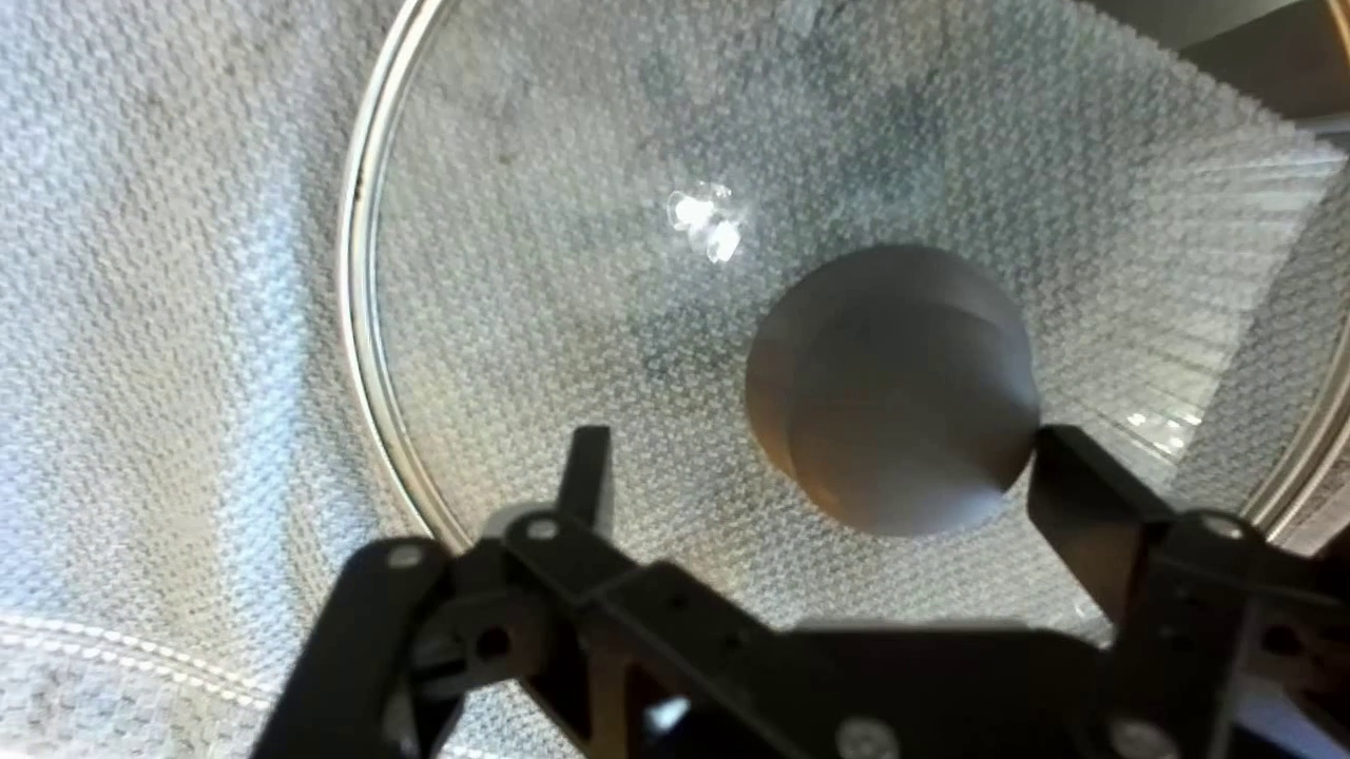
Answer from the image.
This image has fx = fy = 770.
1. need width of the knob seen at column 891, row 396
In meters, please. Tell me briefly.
In reality, the knob seen at column 891, row 396 is 0.060 m wide.
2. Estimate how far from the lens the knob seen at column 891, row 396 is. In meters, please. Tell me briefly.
The knob seen at column 891, row 396 sits 0.149 m from the camera.
